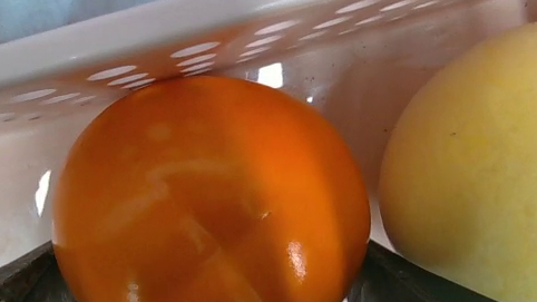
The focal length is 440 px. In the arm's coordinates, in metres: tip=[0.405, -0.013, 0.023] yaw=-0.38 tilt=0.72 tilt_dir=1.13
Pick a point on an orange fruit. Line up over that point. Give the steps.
Orange fruit: pixel (213, 214)
Where the gripper would land: (216, 244)
Gap right in the image ~ -0.003 m
Gap up in the image ~ 0.021 m
Image right, in the arm's axes = (cos(yaw), sin(yaw)) = (cos(-0.38), sin(-0.38)) = (0.929, -0.371)
Image up, in the arm's axes = (-sin(yaw), cos(yaw)) = (0.371, 0.929)
Move = gap right * image right + gap up * image up = -0.003 * (0.929, -0.371) + 0.021 * (0.371, 0.929) = (0.005, 0.021) m
New position = tip + move = (0.405, -0.013) + (0.005, 0.021) = (0.410, 0.008) m
Length of the move = sqrt(0.005**2 + 0.021**2) = 0.022 m
Lined up to begin with (within 0.02 m)? 0.022 >= 0.02, so no
